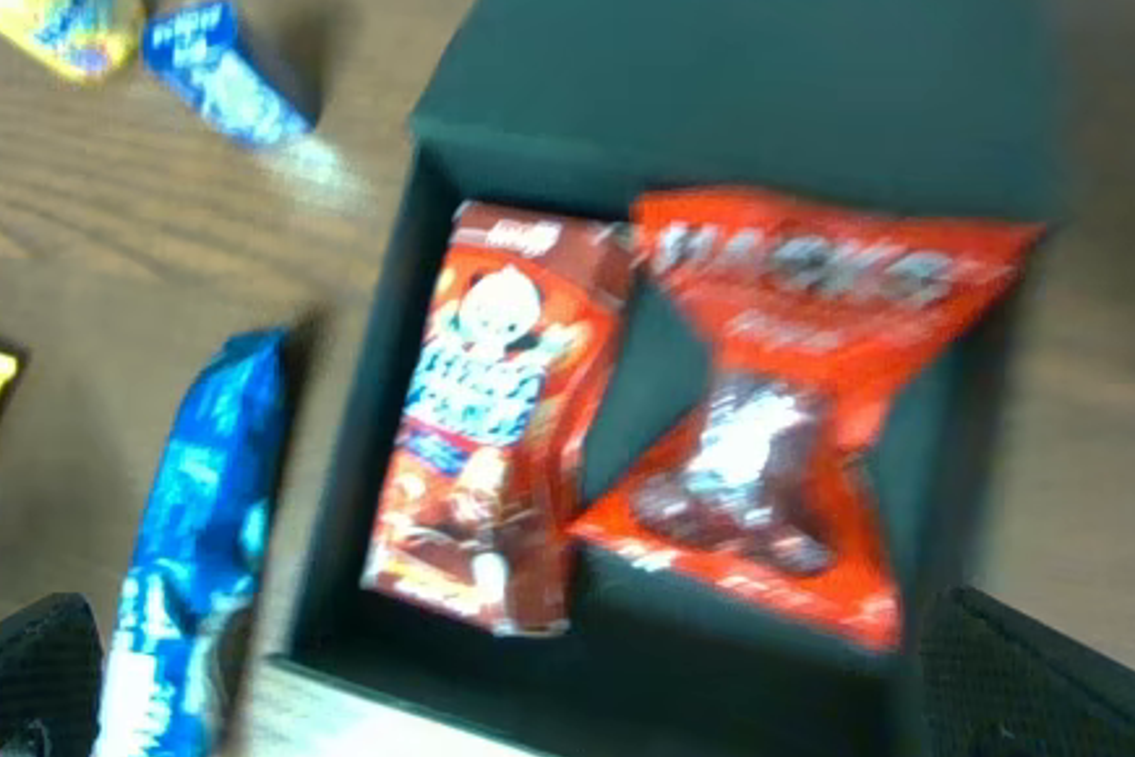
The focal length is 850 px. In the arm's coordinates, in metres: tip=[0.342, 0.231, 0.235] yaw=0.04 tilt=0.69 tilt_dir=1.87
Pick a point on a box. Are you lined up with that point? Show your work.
Box: at (778, 35)
Where the gripper would land if lowered straight down: (626, 581)
Gap right in the image ≈ 0.064 m
Gap up in the image ≈ 0.199 m
Image right, in the arm's axes = (cos(yaw), sin(yaw)) = (cos(0.04), sin(0.04)) = (0.999, 0.040)
Image up, in the arm's axes = (-sin(yaw), cos(yaw)) = (-0.040, 0.999)
Move = gap right × image right + gap up × image up = 0.064 × (0.999, 0.040) + 0.199 × (-0.040, 0.999) = (0.056, 0.201) m
Target = tip + move = (0.342, 0.231) + (0.056, 0.201) = (0.398, 0.432) m
Distance to move = √(0.056² + 0.201²) = 0.209 m
Lined up (within 0.02 m)? 0.209 ≥ 0.02, so no
